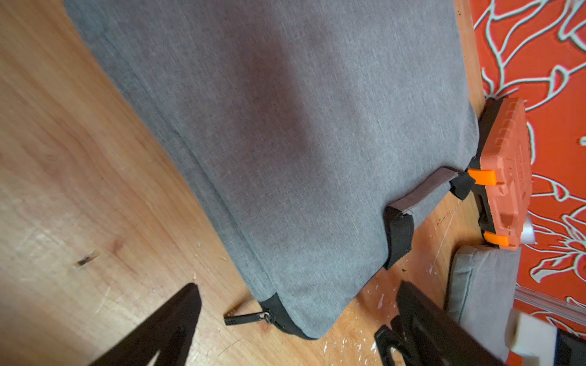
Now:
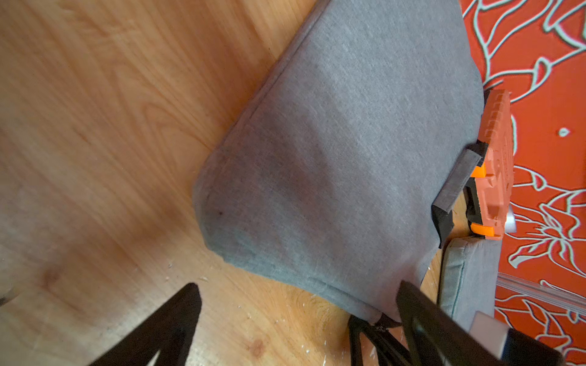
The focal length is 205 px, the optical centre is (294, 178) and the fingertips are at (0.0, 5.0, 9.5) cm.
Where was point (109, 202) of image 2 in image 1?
[157, 193]
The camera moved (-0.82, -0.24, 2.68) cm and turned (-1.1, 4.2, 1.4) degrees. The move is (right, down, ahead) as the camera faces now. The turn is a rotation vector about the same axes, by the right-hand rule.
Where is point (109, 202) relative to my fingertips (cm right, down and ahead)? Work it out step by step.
Match in image 1: (157, 193)
Lens distortion: small
Corrected for the turn = (157, 193) rotated by (1.1, -4.2, -1.4) degrees = (135, 193)
Disparity in x = 135 - 109 = 26 px
Pixels from centre = 135 - 294 = -159 px
Depth = (focal length * move right - pixels from centre * move ahead) / disparity = (205 * (-0.82) - (-159) * 2.68) / 26 = (-168.1 - (-426.12)) / 26 = 258.02 / 26 = 9.9 cm
Right of the camera = (x - centre x) * depth / focal length = (109 - 294) * 9.9 / 205 = -8.9 cm
Down from the camera = (y - centre y) * depth / focal length = (202 - 178) * 9.9 / 205 = 1.2 cm
Offset = (right, down, depth) - fingertips = (-8.9, 1.2, 9.9) - (0.0, 5.0, 9.5) = (-8.9, -3.8, 0.4) cm
Is that point where the fingertips would close? no
